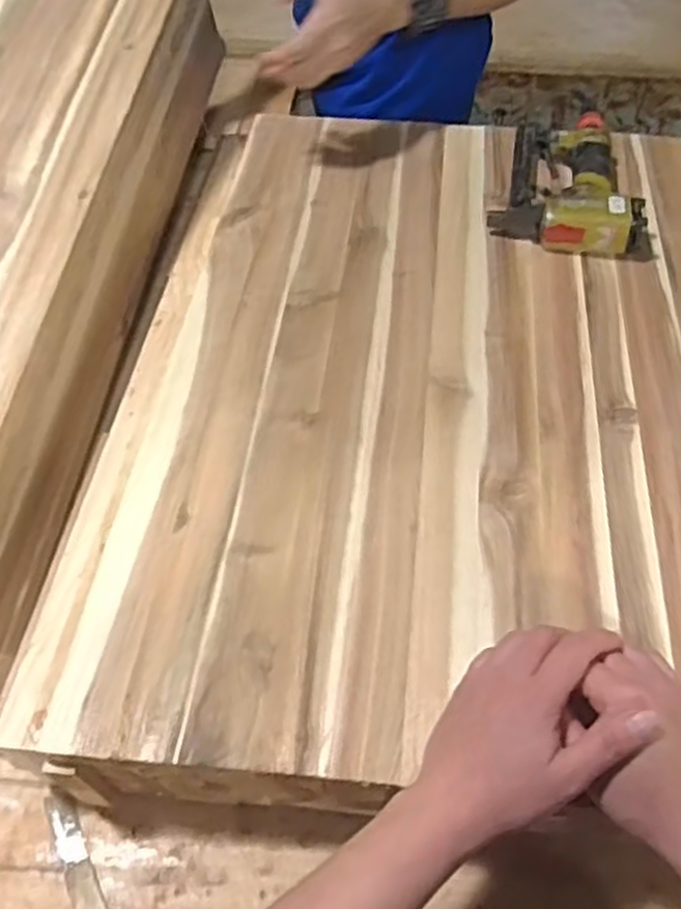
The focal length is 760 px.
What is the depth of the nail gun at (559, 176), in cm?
77.1
